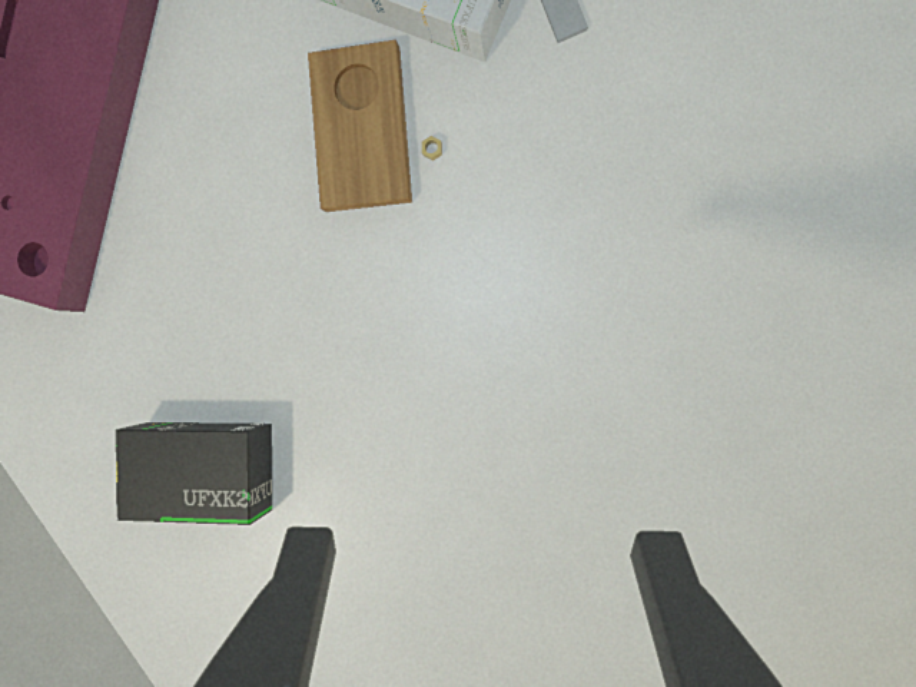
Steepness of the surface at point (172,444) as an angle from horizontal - 0°
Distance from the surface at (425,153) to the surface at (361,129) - 0.033 meters
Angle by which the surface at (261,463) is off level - 90°
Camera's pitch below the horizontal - 83°
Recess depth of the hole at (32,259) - 0.010 meters
